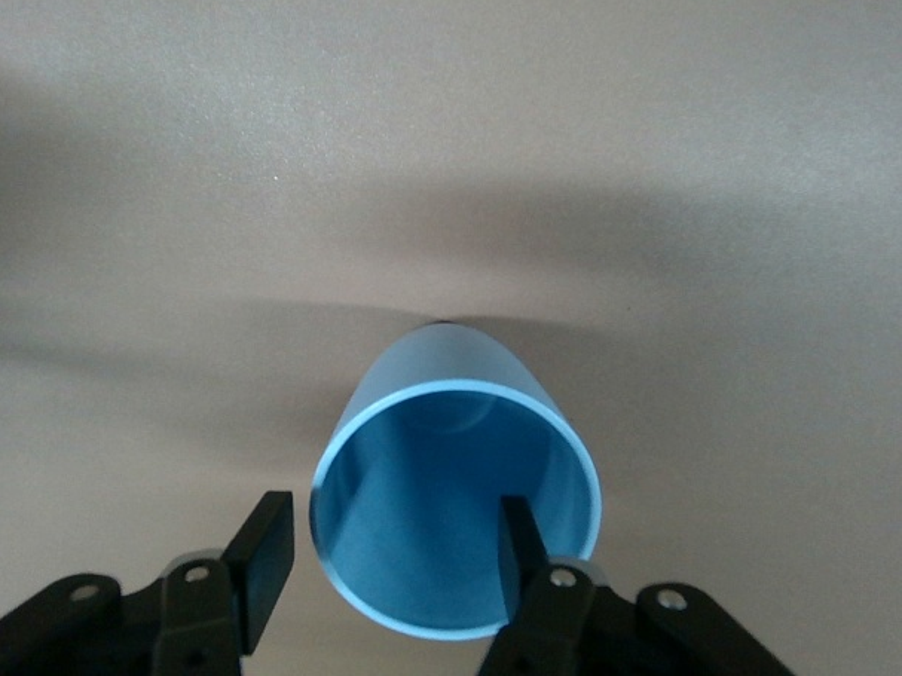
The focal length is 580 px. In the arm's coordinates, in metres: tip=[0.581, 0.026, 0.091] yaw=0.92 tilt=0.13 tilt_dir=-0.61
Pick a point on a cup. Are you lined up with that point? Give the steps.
Cup: at (449, 410)
Going straight down, the gripper lands at: (405, 428)
Offset right in the image ≈ 0.020 m
Offset up in the image ≈ 0.004 m
Image right, in the arm's axes = (cos(yaw), sin(yaw)) = (cos(0.92), sin(0.92)) = (0.606, 0.796)
Image up, in the arm's axes = (-sin(yaw), cos(yaw)) = (-0.796, 0.606)
Move = offset right × image right + offset up × image up = 0.020 × (0.606, 0.796) + 0.004 × (-0.796, 0.606) = (0.009, 0.018) m
Target = tip + move = (0.581, 0.026) + (0.009, 0.018) = (0.590, 0.044) m
Length of the move = √(0.009² + 0.018²) = 0.02012 m
Lined up (within 0.02 m)? 0.02012 ≥ 0.02, so no
